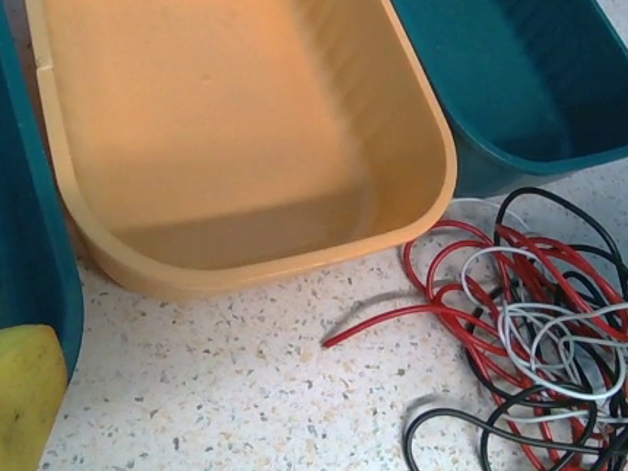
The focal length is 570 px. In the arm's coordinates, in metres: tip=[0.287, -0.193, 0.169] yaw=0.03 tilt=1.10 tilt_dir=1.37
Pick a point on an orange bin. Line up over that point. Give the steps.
Orange bin: pixel (221, 66)
Going straight down, the gripper lands at: (174, 448)
Offset right in the picture ≈ -0.007 m, ignoring height (the point only appears right of the landing spot because of the viewpoint)
Offset up in the picture ≈ 0.183 m
Picture right, in the arm's axes = (cos(yaw), sin(yaw)) = (cos(0.03), sin(0.03)) = (1.000, 0.030)
Picture up, in the arm's axes = (-sin(yaw), cos(yaw)) = (-0.030, 1.000)
Move = offset right * picture right + offset up * picture up = -0.007 * (1.000, 0.030) + 0.183 * (-0.030, 1.000) = (-0.012, 0.183) m
Target = tip + move = (0.287, -0.193) + (-0.012, 0.183) = (0.275, -0.010) m
Distance to move = sqrt((-0.012)^2 + 0.183^2) = 0.183 m
Lined up to begin with (within 0.02 m)? 0.183 >= 0.02, so no
